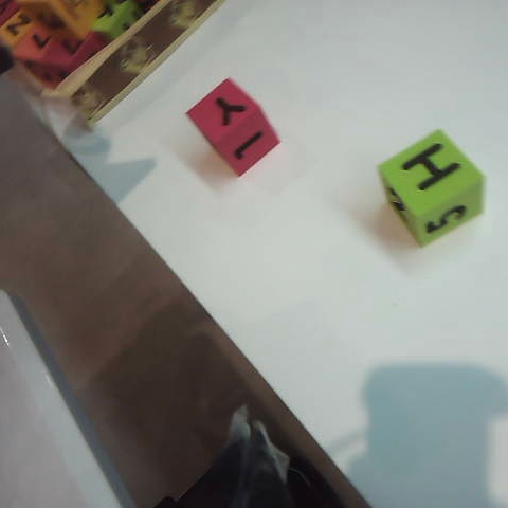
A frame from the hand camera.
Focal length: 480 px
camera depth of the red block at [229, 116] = 40.2 centimeters
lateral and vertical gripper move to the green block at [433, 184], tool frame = Right by 9.6 centimeters, then down by 4.8 centimeters
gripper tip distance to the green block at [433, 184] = 26.0 centimeters
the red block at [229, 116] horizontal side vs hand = Left
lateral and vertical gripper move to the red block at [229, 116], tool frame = Left by 5.3 centimeters, then down by 3.2 centimeters
